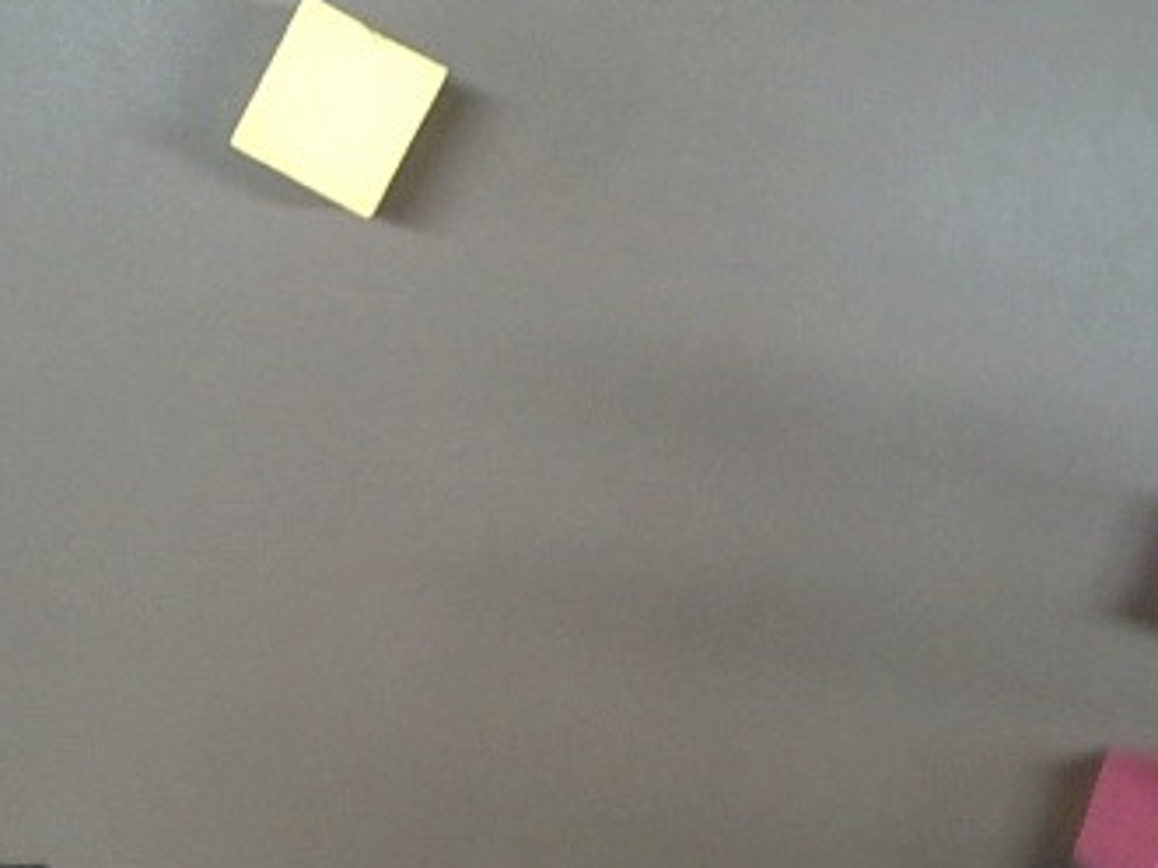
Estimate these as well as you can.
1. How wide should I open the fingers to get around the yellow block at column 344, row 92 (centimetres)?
It measures about 5.9 cm.
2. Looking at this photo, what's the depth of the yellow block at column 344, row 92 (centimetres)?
50.5 cm, roughly.
